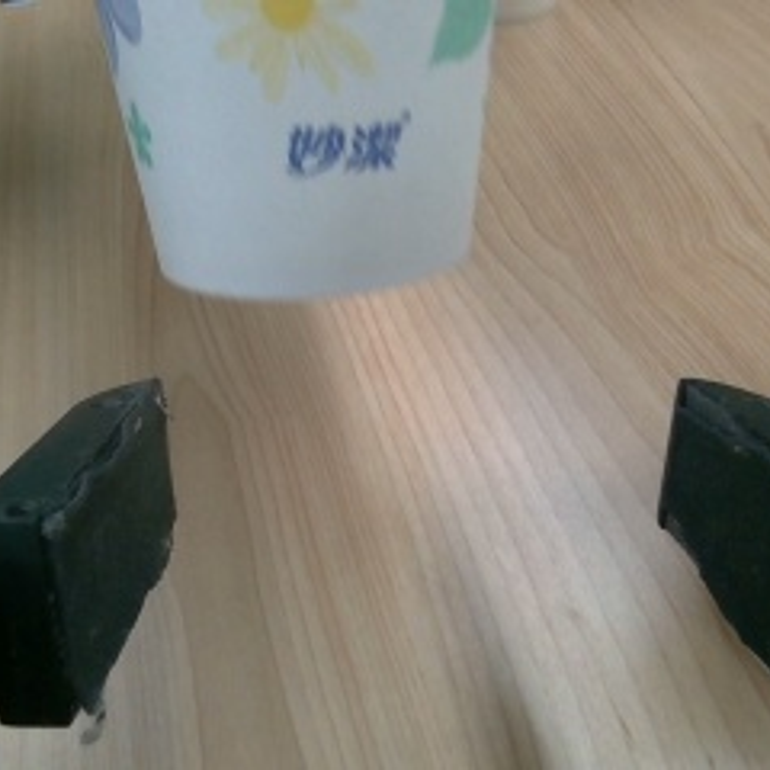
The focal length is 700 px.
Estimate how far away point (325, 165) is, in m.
0.089
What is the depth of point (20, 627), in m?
0.066
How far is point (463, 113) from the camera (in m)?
0.094
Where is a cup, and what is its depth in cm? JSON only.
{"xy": [303, 104], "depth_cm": 8.6}
